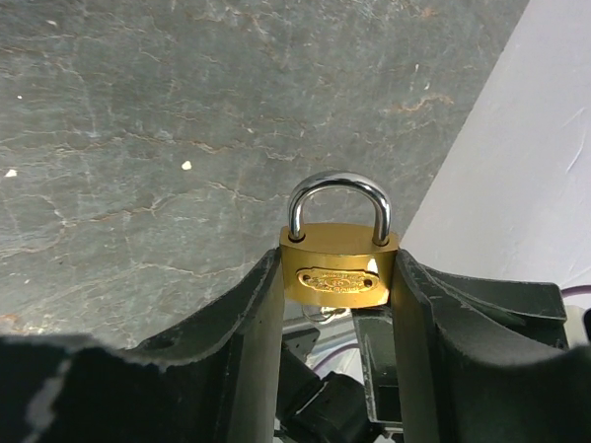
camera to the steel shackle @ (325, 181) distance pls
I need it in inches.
5.4 in
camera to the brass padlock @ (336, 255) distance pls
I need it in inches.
5.5 in
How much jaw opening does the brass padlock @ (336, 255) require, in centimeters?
4.1 cm
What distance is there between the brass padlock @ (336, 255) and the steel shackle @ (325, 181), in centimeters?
2.5 cm
